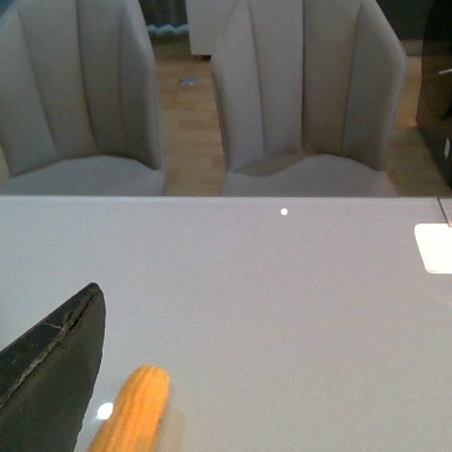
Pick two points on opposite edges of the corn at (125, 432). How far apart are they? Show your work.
Physical size ≈ 4.4 cm
Edges: (105, 423), (155, 446)
Apparent size = sqrt((155 - 105)^2 + (446 - 423)^2) = 55 px
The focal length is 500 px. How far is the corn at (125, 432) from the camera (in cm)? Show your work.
Depth = focal length * physical size / apparent size = 500 * 4.4 / 55 = 40.0 cm
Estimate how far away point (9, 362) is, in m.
0.075
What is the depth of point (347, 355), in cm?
52.7
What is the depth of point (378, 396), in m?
0.484
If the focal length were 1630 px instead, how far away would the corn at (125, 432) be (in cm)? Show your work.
Depth = focal length * physical size / apparent size = 1630 * 4.4 / 55 = 130.4 cm
